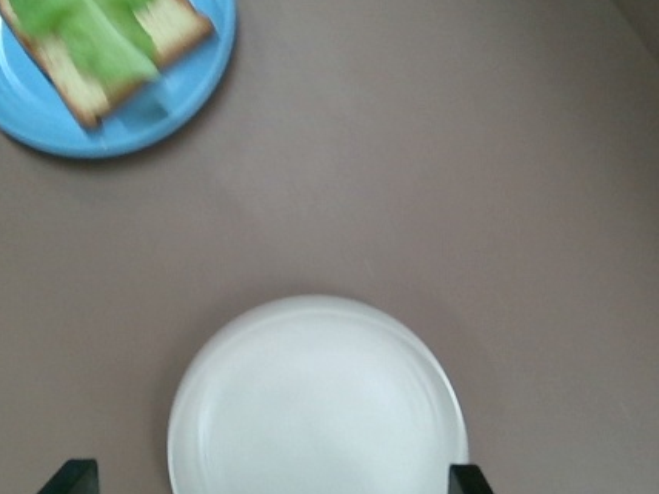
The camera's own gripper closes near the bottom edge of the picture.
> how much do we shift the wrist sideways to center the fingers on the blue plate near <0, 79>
20.8 cm left, more or less.
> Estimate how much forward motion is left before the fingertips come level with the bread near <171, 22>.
Roughly 26.8 cm ahead of the tips.
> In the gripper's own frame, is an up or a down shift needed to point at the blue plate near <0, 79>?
Go up.
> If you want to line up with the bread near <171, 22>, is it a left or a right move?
Left, as far as I can tell.
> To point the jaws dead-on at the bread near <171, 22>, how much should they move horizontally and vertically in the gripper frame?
Go 8.7 cm left and 19.3 cm up.
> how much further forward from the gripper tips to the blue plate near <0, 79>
Around 27.1 cm to go.
